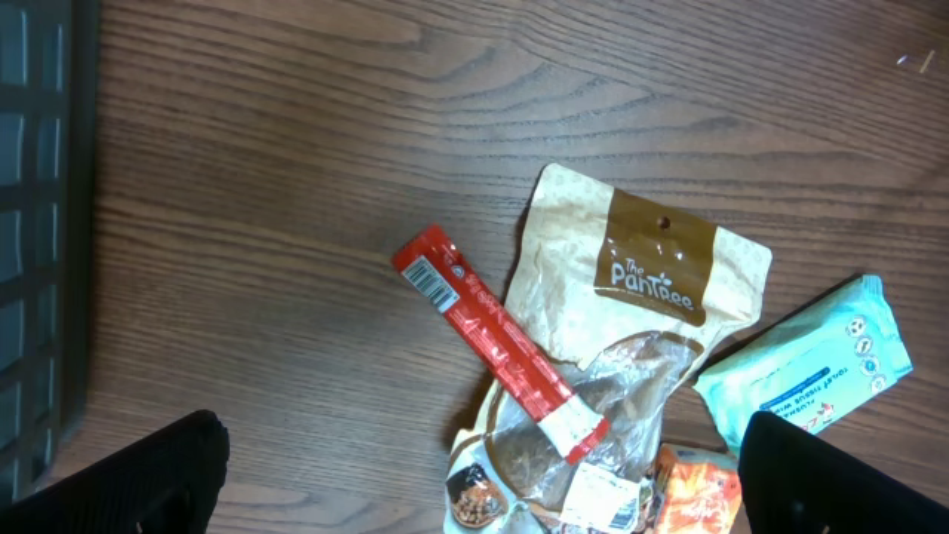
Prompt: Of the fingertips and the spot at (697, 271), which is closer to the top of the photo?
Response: the spot at (697, 271)

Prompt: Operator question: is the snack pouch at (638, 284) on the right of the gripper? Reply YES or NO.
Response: YES

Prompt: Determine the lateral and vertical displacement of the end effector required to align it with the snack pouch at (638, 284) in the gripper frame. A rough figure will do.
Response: 9 centimetres right, then 5 centimetres down

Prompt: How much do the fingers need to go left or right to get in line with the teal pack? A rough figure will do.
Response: 22 centimetres right

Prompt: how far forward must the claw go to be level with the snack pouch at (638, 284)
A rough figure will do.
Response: around 16 centimetres

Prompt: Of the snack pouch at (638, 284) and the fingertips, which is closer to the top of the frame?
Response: the snack pouch at (638, 284)

